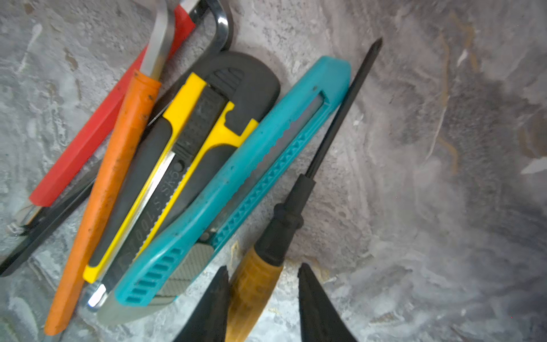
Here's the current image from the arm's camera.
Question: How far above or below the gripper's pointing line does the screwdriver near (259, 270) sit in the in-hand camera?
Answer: Up 1.3 centimetres

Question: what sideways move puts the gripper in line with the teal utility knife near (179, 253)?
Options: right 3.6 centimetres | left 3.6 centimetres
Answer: left 3.6 centimetres

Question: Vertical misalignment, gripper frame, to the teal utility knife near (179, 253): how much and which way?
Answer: Up 1.5 centimetres

